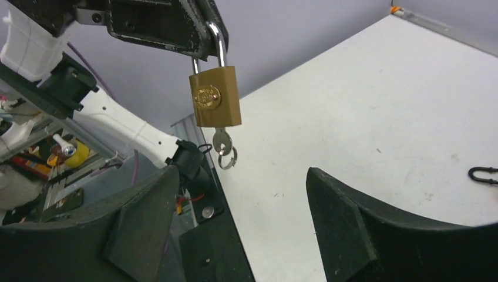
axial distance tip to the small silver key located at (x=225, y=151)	1 cm
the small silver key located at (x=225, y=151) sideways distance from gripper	Left: 1 cm
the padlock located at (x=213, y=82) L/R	Left
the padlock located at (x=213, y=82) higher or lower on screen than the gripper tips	Higher
